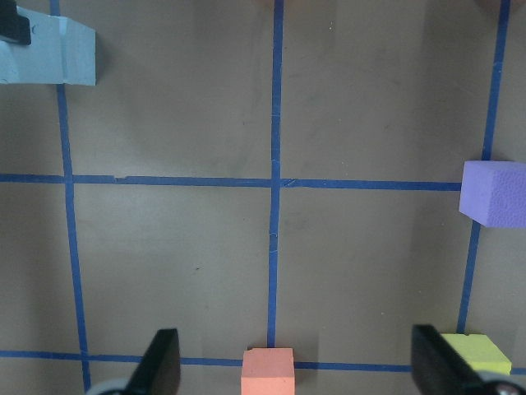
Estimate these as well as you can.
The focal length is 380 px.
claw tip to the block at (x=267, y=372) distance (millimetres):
314
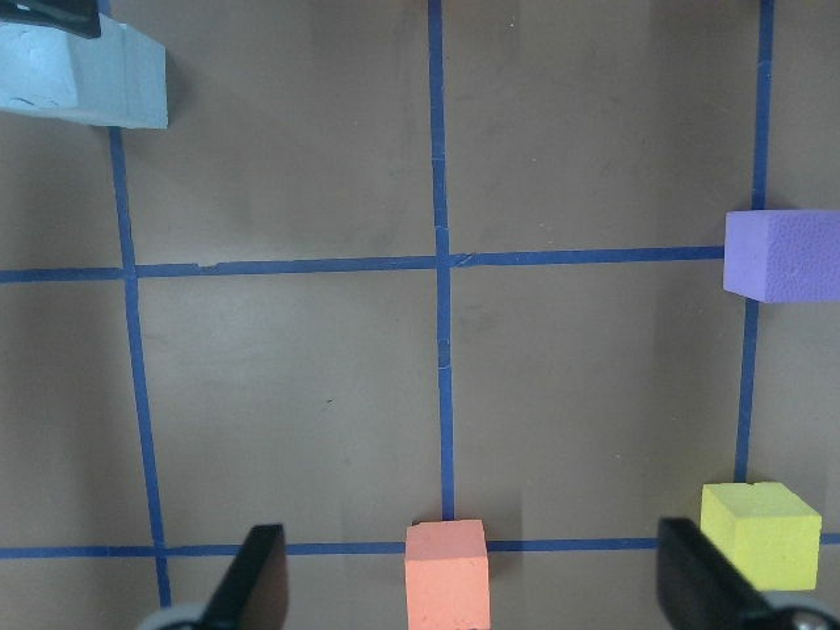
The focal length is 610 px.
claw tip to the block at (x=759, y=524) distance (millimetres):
370
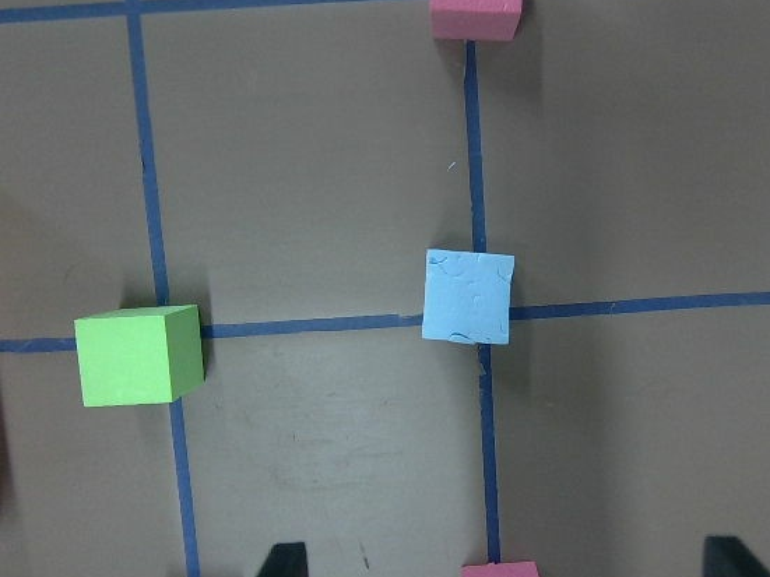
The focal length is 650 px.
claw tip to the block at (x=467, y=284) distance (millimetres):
284
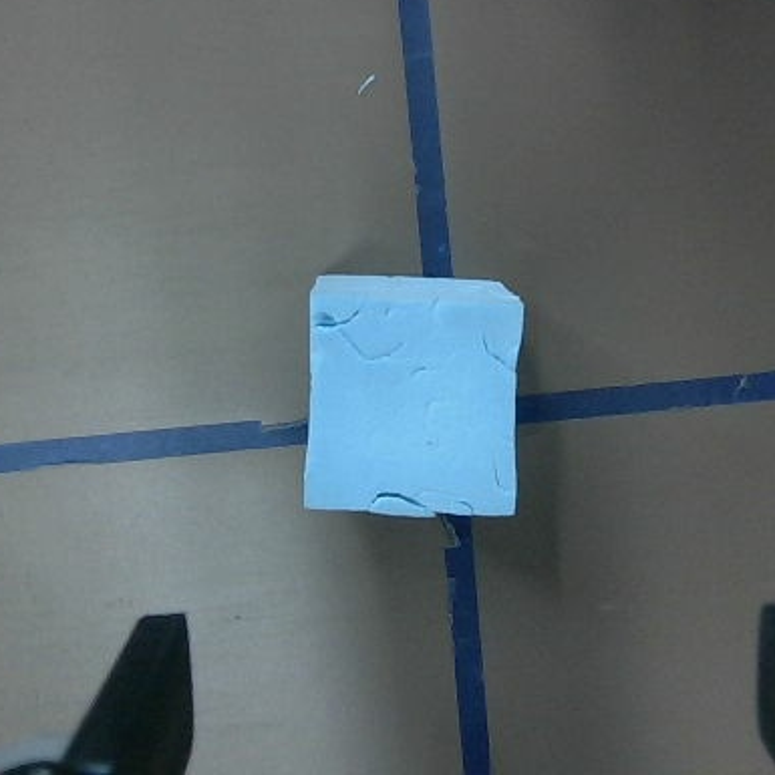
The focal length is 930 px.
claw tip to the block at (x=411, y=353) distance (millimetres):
103
